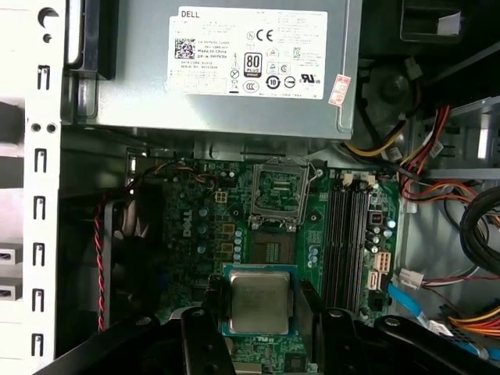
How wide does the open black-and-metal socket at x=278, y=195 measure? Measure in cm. 4.8 centimeters
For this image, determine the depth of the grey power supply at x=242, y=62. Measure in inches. 6.0 inches
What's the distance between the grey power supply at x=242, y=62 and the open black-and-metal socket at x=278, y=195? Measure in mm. 162 millimeters
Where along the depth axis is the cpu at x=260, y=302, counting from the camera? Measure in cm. 15.6 centimeters
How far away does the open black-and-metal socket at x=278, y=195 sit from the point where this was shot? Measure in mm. 297 millimeters
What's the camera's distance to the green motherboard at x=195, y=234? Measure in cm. 30.1 centimeters
